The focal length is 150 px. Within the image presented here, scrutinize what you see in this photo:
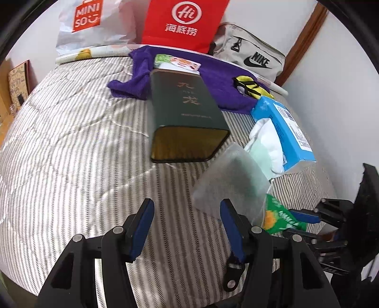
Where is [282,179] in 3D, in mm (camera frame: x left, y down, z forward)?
(-176, 26, 227)

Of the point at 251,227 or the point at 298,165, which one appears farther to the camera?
the point at 298,165

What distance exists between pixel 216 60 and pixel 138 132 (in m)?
0.347

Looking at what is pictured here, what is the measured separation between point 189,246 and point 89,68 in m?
0.408

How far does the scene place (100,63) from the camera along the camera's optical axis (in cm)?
25.2

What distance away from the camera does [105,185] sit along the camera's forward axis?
137mm

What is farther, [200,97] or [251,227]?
[200,97]

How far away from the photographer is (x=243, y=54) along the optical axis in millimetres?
374

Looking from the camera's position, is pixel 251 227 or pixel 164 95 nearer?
pixel 251 227

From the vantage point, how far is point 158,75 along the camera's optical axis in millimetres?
161

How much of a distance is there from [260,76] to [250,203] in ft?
1.637

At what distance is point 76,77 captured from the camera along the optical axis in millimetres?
207

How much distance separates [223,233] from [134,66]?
31.3 cm

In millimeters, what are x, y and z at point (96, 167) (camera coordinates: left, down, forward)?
(103, 3, 143)

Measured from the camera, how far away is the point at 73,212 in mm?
111

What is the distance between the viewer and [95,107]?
7.23 inches

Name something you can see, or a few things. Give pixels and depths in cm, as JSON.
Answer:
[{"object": "dark green tin", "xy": [186, 110], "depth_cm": 13.4}, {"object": "striped bedspread", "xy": [70, 142], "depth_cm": 14.5}, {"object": "purple towel", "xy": [213, 78], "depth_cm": 32.7}, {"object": "packet", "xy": [277, 217], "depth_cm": 13.8}, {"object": "blue box", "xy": [284, 125], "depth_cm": 21.1}, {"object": "Nike bag", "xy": [256, 59], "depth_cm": 38.7}]

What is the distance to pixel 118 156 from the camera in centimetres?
15.8
